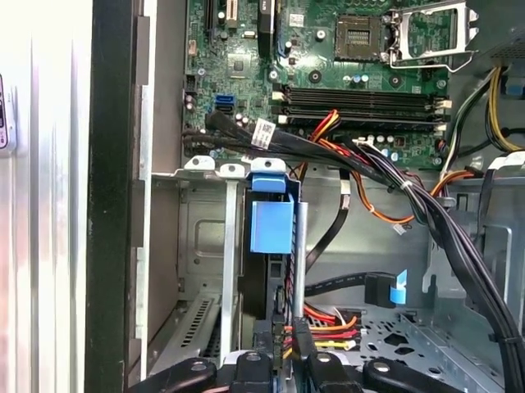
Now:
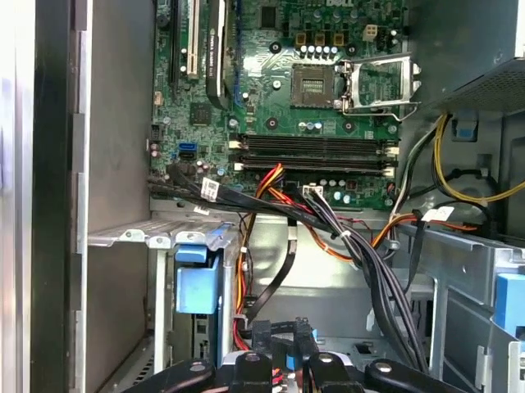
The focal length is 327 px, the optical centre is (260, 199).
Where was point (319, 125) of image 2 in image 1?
[366, 78]
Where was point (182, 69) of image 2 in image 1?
[220, 15]
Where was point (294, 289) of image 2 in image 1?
[334, 256]
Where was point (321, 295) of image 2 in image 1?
[363, 261]
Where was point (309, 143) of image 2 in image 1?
[355, 97]
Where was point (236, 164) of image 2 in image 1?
[280, 117]
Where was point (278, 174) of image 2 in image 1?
[334, 121]
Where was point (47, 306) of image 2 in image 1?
[107, 240]
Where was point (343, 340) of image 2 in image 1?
[383, 309]
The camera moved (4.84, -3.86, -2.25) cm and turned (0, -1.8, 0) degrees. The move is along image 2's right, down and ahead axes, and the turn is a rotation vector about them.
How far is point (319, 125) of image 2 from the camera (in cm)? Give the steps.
Match in image 1: (366, 78)
Lens distortion: small
Corrected for the turn = (366, 78) rotated by (0, 1.8, 0) degrees = (377, 77)
Shift in x = 377 − 319 = 58 px
Pixels from centre = 377 − 260 = 117 px
Depth = (focal length × move right − pixels from centre × move ahead) / shift = (327 × 4.84 − 117 × (-2.25)) / 58 = (1582.68 − (-263.25)) / 58 = 1845.93 / 58 = 31.8 cm
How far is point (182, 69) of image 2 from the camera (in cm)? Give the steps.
Match in image 1: (220, 15)
Lens distortion: small
Corrected for the turn = (220, 15) rotated by (0, 1.8, 0) degrees = (230, 16)
Shift in y = 16 − 69 = -53 px
Pixels from centre = 16 − 199 = -183 px
Depth = (focal length × move down − pixels from centre × move ahead) / shift = (327 × (-3.86) − (-183) × (-2.25)) / (-53) = (-1262.22 − 411.75) / (-53) = -1673.97 / (-53) = 31.6 cm
